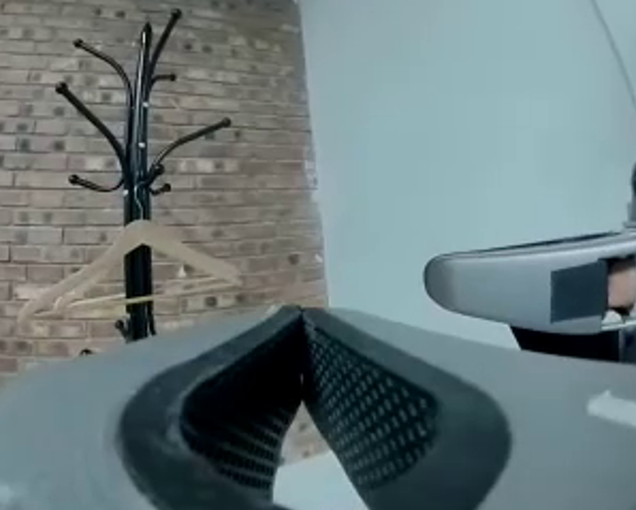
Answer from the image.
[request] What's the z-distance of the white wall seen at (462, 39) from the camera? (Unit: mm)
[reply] Approx. 558 mm.
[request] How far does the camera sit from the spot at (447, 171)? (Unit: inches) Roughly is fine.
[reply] Approx. 27 in.
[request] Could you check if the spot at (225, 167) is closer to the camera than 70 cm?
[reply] No.
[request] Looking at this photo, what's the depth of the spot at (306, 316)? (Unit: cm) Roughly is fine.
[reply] Approx. 11 cm.
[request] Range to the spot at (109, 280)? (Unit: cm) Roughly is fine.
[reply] Approx. 91 cm.
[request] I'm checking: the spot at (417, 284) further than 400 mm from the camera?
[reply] Yes.
